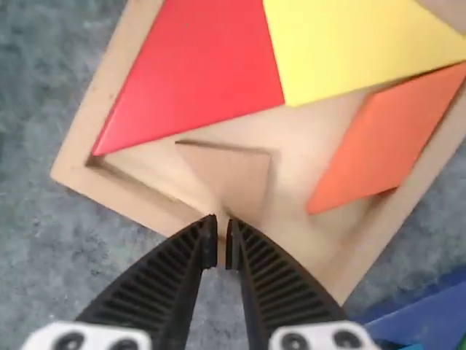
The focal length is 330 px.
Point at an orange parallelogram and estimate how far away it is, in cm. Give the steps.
Position in the image: (378, 142)
Edges: (355, 118), (418, 156)
Size in pixels = √((418 - 355)² + (156 - 118)²) = 74 px
Physical size ≈ 2.6 cm
Distance = focal length · physical size / size in pixels = 330 · 2.6 / 74 = 11.6 cm
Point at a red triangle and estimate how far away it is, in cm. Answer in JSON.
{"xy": [197, 69], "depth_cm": 10.7}
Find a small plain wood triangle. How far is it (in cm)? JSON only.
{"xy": [229, 176], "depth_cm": 12.0}
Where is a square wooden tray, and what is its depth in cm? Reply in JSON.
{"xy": [73, 171], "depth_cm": 11.1}
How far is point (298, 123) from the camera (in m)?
0.12
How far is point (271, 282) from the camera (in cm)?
8.9
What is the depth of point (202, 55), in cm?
10.6
